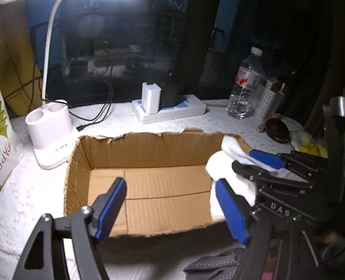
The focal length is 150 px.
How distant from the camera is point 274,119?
0.386 metres

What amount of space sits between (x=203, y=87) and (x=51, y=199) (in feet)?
1.818

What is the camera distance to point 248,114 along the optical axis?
0.474 m

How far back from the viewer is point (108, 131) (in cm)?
29.4

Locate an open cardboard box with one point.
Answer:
(146, 150)

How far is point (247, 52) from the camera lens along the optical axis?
0.501 m

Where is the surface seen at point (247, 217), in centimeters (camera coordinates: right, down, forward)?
(4.1, 4.2, 6.7)

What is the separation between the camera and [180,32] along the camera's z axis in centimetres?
38.2

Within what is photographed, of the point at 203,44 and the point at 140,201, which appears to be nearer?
the point at 140,201

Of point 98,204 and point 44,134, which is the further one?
point 44,134

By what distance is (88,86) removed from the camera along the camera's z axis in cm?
34.0

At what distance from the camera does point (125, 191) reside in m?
0.109

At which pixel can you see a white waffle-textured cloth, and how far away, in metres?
(230, 150), 0.211 metres

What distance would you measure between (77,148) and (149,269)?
0.571ft

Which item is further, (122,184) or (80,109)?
(80,109)

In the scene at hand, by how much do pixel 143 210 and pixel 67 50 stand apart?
0.387 metres

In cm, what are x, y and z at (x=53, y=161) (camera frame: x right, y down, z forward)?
(-20.2, 3.6, 19.4)

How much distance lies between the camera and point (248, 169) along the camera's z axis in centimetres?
15.7

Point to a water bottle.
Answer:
(244, 86)

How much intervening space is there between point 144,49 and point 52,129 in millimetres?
324
